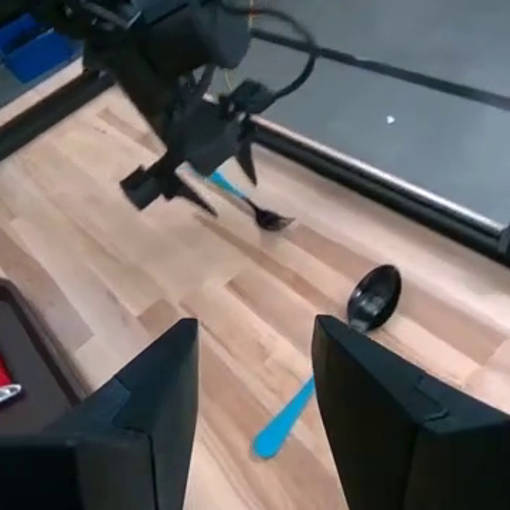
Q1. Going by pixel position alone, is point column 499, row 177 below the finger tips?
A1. No.

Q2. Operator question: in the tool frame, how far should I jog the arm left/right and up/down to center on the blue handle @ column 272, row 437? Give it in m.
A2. Right: 0.039 metres and down: 0.211 metres.

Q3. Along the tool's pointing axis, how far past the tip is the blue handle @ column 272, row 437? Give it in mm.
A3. ~201 millimetres.

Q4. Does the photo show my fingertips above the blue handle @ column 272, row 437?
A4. Yes.

